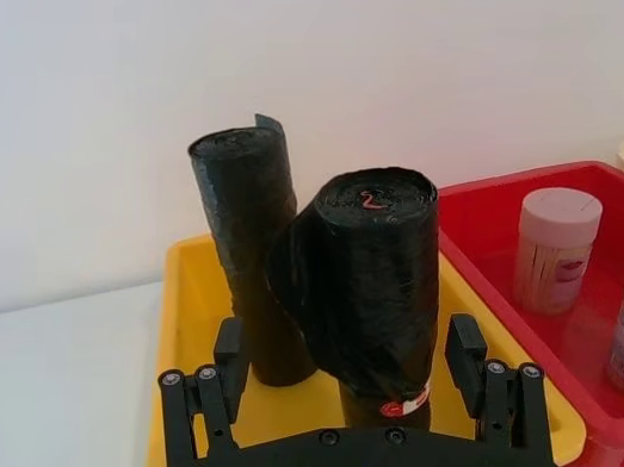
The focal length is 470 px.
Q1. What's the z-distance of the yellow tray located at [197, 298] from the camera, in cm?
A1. 36.0 centimeters.

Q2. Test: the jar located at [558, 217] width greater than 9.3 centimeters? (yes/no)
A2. No.

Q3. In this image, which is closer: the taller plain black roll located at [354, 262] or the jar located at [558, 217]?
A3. The taller plain black roll.

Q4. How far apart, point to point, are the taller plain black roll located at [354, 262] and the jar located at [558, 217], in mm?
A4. 203 millimeters.

